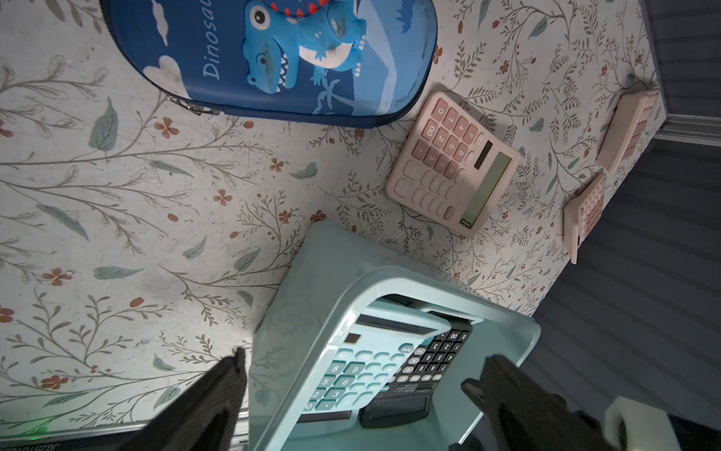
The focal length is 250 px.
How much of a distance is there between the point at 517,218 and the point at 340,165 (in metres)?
0.35

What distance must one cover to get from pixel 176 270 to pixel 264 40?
0.650ft

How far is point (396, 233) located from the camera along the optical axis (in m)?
0.34

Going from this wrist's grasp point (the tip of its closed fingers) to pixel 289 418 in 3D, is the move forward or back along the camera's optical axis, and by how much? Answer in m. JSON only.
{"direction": "forward", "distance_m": 0.061}

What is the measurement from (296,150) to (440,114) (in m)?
0.16

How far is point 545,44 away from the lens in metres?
0.32

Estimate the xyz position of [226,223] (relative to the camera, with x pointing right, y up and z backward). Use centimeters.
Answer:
(-12.5, 0.1, -23.7)

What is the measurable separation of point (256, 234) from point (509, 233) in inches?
16.55

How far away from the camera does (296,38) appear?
17.1cm

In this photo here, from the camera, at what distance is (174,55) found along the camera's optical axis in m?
0.15

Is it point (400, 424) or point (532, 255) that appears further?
point (532, 255)

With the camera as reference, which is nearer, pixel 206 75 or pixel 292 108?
pixel 206 75

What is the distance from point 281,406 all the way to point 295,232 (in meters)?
0.15

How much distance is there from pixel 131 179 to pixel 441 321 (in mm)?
284

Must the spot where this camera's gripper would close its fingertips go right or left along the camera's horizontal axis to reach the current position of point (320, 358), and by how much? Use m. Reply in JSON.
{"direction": "left", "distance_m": 0.023}

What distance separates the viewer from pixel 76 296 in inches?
8.20

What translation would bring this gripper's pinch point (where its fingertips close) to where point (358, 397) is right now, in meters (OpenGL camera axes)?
(-0.002, -0.112, -0.160)

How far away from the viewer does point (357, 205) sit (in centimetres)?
29.2

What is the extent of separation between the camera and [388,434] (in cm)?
30.6

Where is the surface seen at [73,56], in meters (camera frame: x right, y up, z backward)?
(-0.179, 0.098, -0.157)

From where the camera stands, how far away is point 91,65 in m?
0.16

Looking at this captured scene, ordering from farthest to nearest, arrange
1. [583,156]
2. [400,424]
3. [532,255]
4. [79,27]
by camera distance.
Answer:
[532,255], [583,156], [400,424], [79,27]

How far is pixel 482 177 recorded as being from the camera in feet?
1.05

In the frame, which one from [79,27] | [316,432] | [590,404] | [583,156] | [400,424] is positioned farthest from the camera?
[590,404]

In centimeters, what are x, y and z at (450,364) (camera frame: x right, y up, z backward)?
(11.8, -17.1, -33.2)

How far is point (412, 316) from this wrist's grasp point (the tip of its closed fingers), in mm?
127
